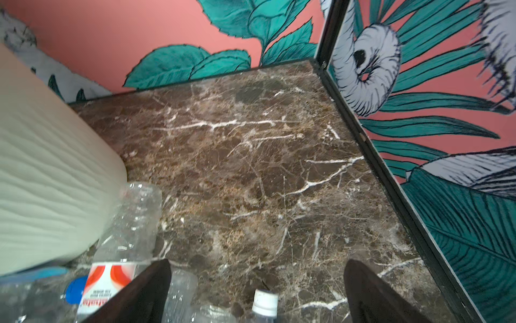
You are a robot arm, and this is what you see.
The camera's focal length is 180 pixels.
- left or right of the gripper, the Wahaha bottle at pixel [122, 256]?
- Left.
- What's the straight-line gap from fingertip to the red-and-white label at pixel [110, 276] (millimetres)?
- 234 mm.
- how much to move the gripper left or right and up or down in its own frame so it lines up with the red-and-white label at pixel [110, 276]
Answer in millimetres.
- Left by 178 mm and down by 127 mm.
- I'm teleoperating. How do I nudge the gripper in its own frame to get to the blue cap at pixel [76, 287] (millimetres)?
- Left by 231 mm, down by 148 mm and forward by 84 mm.
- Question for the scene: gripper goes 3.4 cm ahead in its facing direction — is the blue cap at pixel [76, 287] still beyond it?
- Yes.
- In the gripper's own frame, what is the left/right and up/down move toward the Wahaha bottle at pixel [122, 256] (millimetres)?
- Left by 173 mm and down by 118 mm.
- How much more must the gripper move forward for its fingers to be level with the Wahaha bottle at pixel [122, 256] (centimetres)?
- 10.3 cm.
